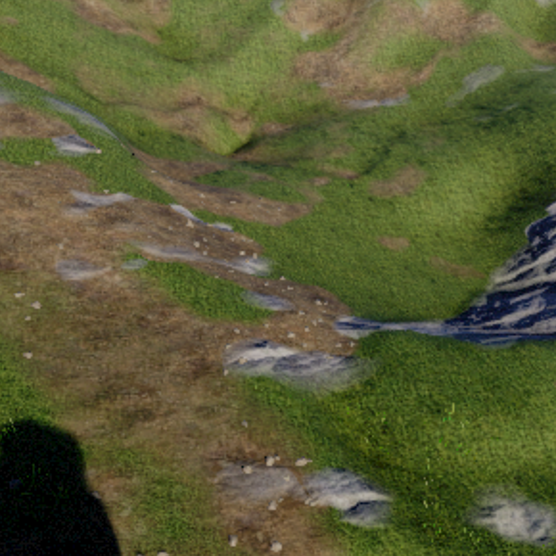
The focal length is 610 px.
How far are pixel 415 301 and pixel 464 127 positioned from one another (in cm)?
2015

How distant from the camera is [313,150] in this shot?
44.5 m

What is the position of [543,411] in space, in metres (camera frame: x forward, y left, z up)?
(19.98, -9.34, -4.65)

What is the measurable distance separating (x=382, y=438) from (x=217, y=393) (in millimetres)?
5636

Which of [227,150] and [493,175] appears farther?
[227,150]

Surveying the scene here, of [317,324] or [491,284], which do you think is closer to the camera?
[317,324]

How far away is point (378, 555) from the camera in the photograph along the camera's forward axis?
15076 mm

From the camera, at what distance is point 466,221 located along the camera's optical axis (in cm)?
3880

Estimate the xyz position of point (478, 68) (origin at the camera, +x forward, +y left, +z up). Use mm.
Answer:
(50903, -16356, 16582)

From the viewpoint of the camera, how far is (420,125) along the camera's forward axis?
4714cm

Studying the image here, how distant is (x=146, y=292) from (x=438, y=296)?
49.3 feet

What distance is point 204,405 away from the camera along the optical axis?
19.8 metres

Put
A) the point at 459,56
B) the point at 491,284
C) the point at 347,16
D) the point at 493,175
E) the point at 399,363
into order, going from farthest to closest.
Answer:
the point at 347,16, the point at 459,56, the point at 493,175, the point at 491,284, the point at 399,363

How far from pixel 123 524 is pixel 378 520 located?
260 inches

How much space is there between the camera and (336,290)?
3032 centimetres

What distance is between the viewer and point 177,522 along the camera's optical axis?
1584 cm

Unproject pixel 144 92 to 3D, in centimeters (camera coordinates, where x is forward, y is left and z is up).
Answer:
(4851, 853, 1217)

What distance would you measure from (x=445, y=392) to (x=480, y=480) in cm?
378

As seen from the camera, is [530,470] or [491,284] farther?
[491,284]

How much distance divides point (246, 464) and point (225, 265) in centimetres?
1207

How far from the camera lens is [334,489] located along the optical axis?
16971mm

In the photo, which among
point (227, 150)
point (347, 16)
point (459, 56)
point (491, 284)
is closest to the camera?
point (491, 284)

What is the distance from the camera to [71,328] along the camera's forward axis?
74.6ft
